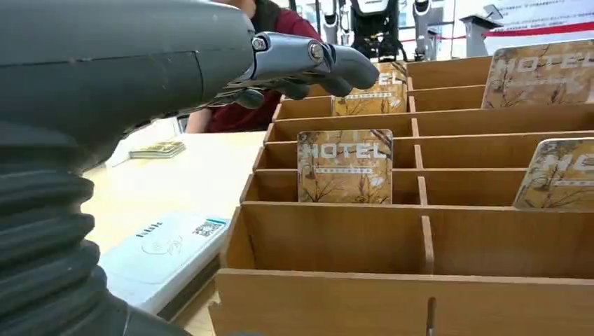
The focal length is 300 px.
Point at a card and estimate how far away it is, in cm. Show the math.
Location: (343, 157)
Endpoints: (298, 166), (391, 166)
Size in the image = 391 − 298 = 93 px
Physical size ≈ 5.3 cm
Depth = focal length × physical size ÷ size in the image = 300 × 5.3 ÷ 93 = 17.1 cm
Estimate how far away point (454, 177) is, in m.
0.15
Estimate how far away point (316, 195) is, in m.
0.18
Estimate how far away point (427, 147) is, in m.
0.17
